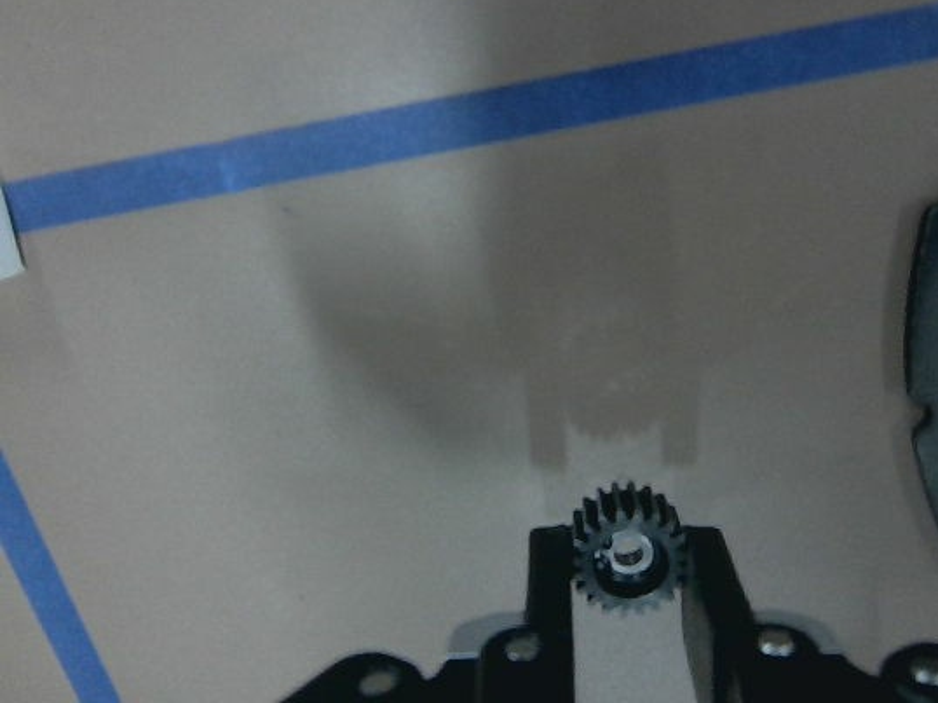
whats the distance to the bearing gear at 628,559 from the gripper fingers
Use m. 0.013
